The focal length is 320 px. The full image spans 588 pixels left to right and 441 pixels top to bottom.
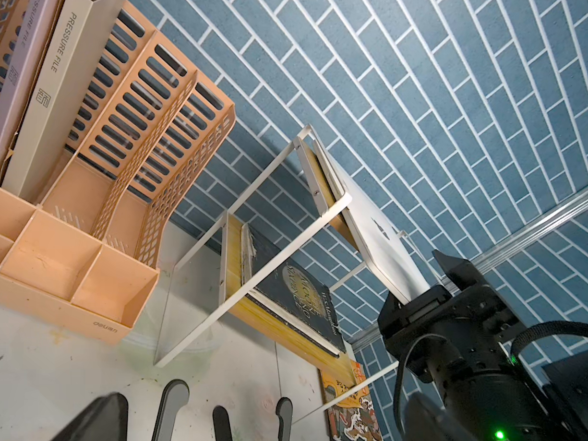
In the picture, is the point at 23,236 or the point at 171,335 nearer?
the point at 23,236

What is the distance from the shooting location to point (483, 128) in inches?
29.51

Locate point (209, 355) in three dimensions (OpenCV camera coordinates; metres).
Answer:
(-0.150, 0.219, 0.548)

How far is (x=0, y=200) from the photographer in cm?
32.1

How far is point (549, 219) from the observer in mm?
896

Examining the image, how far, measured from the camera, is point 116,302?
445mm

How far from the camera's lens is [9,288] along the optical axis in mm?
324

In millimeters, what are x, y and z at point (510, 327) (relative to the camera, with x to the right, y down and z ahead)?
(157, 73, 257)

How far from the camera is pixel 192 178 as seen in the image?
1.730 ft

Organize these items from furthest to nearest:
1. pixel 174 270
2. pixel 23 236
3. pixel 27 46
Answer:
1. pixel 174 270
2. pixel 23 236
3. pixel 27 46

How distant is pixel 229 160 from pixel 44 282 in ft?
1.282

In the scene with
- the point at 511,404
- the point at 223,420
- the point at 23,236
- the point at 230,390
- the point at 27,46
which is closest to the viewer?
the point at 511,404

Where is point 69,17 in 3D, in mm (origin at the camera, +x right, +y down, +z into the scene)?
(-197, -167, 260)

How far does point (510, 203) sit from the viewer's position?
88.8 cm

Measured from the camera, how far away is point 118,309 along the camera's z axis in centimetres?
44.2

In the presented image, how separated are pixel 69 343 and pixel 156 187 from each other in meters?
0.320

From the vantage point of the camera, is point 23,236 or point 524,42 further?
point 524,42

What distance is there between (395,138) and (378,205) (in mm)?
162

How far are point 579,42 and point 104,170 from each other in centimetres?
94.5

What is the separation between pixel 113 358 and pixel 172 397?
0.496 ft

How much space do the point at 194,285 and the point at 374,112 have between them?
487 mm

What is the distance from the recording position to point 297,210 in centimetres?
77.4
